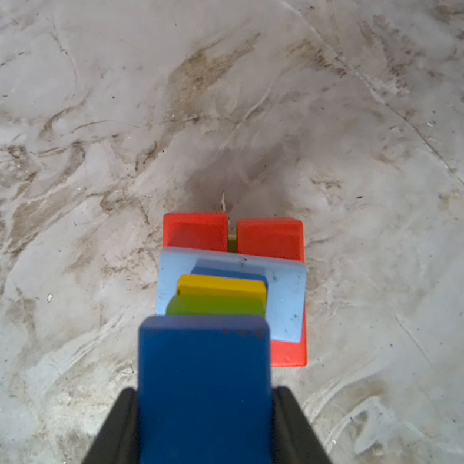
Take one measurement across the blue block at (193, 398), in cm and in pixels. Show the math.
Physical span: about 2.9 cm
Opposite edges: (138, 398), (271, 398)
Span in the image = 271 - 138 = 133 px
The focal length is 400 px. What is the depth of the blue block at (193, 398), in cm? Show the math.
Depth = focal length * physical span / span in the image = 400 * 2.9 / 133 = 8.7 cm
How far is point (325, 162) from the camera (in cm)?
22.0
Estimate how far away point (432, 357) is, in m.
0.213
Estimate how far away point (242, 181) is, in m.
0.222
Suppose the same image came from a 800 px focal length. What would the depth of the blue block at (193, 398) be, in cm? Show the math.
Depth = focal length * physical span / span in the image = 800 * 2.9 / 133 = 17.4 cm
